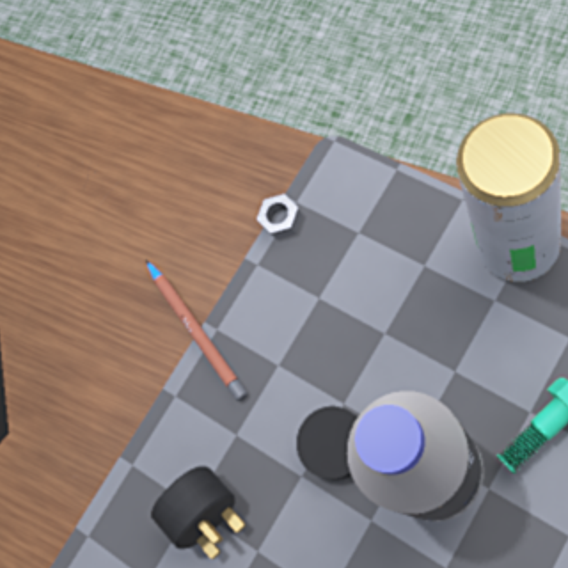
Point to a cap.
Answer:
[325,442]

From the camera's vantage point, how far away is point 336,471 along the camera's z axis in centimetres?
52.0

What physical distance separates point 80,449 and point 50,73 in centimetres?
31.1

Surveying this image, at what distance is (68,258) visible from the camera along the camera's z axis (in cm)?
64.7

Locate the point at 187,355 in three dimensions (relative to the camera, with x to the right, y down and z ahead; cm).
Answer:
(-6.6, 4.9, 59.2)

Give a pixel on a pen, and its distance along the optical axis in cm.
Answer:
(197, 334), 58.4 cm

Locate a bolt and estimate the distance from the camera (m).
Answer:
(544,425), 0.485 m

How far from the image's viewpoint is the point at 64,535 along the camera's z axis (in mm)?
580

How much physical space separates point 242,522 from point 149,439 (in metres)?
0.093

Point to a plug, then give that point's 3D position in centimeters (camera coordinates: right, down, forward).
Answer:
(196, 510), at (-5.2, 13.4, 51.1)

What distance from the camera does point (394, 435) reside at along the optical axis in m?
0.377

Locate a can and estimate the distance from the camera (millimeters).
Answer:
(513, 194), 414 millimeters

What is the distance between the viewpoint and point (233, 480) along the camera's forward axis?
21.83 inches

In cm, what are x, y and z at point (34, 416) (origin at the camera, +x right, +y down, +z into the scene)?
(-17.4, 9.3, 61.4)

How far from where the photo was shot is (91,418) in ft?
1.969

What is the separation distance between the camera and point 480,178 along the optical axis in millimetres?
422

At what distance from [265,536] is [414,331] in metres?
0.161

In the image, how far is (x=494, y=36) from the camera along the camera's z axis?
63.20 inches

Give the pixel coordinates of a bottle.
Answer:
[414,457]
